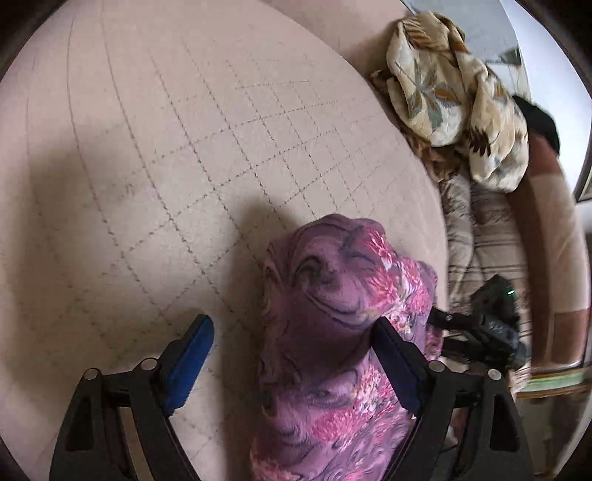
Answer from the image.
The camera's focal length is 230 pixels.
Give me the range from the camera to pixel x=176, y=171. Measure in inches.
4.6
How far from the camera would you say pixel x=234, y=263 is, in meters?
0.137
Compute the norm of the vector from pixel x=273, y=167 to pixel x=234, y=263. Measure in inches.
3.3
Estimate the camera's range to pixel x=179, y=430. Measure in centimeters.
9.0
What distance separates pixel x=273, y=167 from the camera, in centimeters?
17.1
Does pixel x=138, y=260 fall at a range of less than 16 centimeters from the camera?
Yes.
